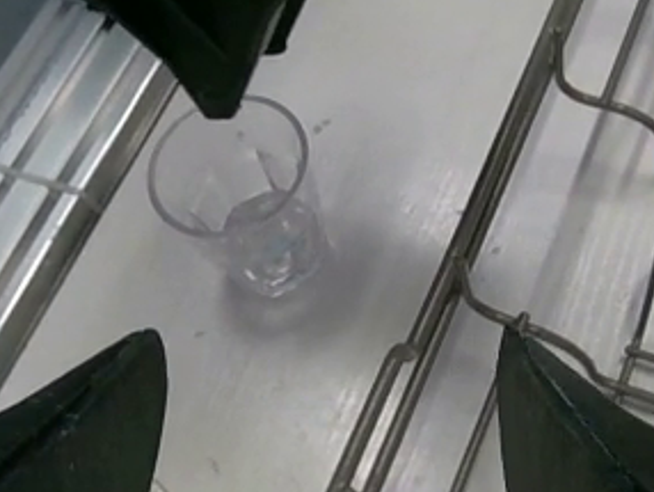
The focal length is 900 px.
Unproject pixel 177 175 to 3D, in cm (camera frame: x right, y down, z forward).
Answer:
(-6.4, -3.0, 39.0)

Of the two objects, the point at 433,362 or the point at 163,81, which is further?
the point at 163,81

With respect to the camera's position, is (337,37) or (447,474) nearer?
(447,474)

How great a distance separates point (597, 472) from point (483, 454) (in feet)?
0.867

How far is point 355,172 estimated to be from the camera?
415mm

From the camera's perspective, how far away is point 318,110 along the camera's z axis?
0.436 meters

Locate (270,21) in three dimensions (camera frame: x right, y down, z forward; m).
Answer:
(-0.017, -0.067, 0.270)

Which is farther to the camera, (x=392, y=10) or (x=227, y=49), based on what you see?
(x=392, y=10)

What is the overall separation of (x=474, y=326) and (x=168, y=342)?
0.438ft

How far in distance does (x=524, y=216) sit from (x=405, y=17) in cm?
13.0

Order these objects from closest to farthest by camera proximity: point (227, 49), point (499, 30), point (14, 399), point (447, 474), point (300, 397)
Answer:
point (227, 49) < point (447, 474) < point (300, 397) < point (14, 399) < point (499, 30)

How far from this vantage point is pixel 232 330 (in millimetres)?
392

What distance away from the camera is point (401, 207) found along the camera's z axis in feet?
1.314

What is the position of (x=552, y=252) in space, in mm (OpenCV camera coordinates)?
(94, 3, 373)

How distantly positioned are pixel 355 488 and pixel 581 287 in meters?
0.121

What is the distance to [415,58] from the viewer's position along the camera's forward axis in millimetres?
437

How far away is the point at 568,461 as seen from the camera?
0.306 feet

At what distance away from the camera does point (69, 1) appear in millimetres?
508

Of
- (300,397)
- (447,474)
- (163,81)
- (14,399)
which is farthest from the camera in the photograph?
(163,81)

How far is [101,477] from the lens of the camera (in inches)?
4.55

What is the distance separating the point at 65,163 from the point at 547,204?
0.238 meters

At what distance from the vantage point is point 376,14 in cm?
45.6

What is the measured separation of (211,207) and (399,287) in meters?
0.091
